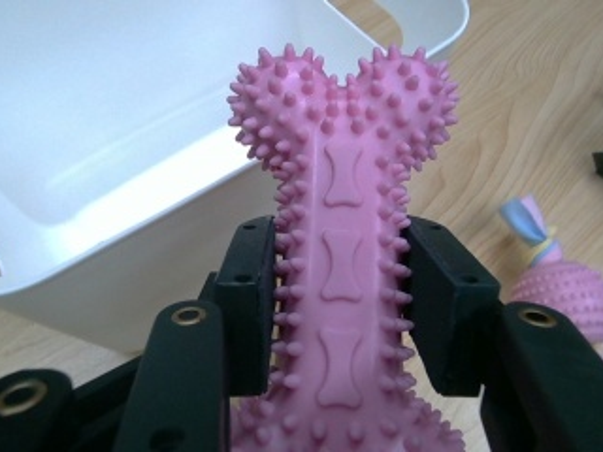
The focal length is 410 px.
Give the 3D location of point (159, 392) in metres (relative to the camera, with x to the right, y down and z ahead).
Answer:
(-0.019, 0.022, 0.053)

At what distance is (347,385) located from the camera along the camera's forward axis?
0.074 m

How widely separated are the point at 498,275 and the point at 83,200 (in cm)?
31.1

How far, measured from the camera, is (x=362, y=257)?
85 mm

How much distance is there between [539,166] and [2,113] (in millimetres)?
396

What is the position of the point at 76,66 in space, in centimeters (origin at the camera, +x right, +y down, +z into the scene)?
(-14.9, -10.5, 26.8)

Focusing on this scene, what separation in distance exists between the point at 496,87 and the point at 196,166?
0.919ft

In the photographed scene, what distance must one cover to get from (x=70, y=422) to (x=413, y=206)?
0.292 metres

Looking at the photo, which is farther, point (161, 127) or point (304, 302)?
point (161, 127)

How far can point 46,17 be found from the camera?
238 mm

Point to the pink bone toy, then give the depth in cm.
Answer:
[342, 245], 8.5 cm

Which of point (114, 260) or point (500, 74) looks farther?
point (500, 74)

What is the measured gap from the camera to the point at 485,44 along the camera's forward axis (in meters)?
0.402

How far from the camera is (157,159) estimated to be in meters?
0.322

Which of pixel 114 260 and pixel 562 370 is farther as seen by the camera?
pixel 114 260

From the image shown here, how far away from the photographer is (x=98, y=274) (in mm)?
150

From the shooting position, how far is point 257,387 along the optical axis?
0.078 m

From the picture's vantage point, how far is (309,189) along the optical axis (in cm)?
9.0
